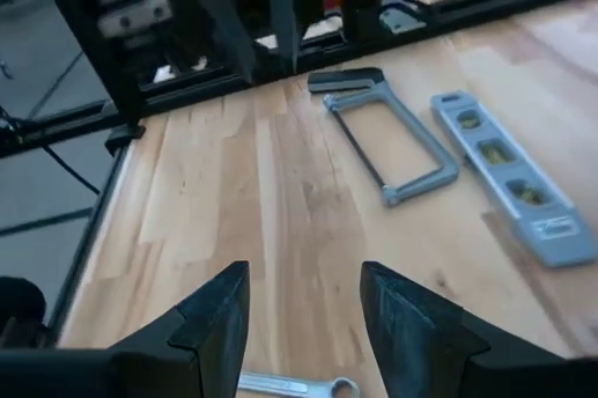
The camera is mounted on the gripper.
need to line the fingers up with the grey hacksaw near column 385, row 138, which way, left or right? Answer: right
